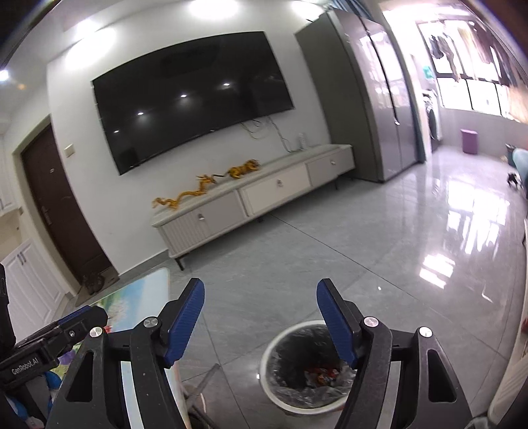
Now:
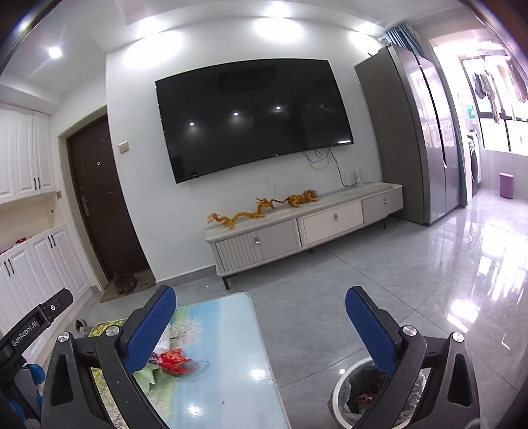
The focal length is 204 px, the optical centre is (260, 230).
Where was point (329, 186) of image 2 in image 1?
[273, 154]
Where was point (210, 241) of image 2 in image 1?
[156, 225]
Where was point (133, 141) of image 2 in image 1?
[77, 142]
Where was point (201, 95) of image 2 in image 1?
[135, 86]
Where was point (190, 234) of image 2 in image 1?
[141, 222]
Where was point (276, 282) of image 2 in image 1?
[226, 256]
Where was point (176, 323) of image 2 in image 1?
[112, 305]
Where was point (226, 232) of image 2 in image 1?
[170, 214]
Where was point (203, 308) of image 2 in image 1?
[132, 288]
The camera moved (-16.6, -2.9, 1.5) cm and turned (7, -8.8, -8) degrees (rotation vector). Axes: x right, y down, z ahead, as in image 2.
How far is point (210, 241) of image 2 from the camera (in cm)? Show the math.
In image 1: (156, 225)
Lens distortion: too large to triangulate
Depth ≈ 130.3 cm
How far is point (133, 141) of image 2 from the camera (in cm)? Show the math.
In image 1: (77, 142)
Lens distortion: too large to triangulate
Depth ≈ 127.7 cm
